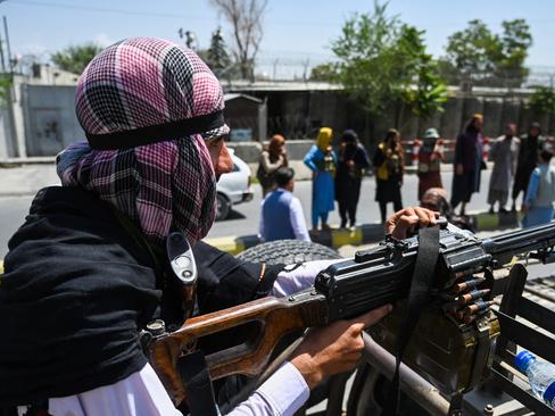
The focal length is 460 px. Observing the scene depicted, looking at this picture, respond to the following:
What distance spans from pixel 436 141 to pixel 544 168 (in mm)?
1655

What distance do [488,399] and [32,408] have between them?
5.12 ft

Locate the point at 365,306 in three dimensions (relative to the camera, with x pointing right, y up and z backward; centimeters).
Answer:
(28, -31, -145)

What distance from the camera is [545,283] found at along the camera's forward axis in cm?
250

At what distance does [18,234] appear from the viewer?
1.13 meters

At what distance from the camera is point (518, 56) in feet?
153

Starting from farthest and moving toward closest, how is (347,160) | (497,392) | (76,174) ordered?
(347,160) > (497,392) > (76,174)

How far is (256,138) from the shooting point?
15.6 meters

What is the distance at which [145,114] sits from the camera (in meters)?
1.16

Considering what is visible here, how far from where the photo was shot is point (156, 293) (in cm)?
113

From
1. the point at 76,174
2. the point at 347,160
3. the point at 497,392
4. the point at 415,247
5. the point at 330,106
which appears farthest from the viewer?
the point at 330,106

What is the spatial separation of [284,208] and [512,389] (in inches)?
128

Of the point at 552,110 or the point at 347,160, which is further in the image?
the point at 552,110

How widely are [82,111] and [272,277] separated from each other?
92cm

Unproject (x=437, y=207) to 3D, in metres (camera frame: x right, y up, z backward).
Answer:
(1.44, 0.01, -4.05)

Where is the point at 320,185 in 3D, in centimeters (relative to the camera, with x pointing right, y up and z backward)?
(65, 34, -695)

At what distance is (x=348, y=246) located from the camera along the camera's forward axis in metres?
7.00

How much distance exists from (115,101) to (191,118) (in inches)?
7.5

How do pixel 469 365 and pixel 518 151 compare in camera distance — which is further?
pixel 518 151

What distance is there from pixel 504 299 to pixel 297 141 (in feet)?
45.5

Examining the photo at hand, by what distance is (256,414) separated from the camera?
3.96 ft

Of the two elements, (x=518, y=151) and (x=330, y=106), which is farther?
(x=330, y=106)

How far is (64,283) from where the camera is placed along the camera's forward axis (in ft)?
3.23
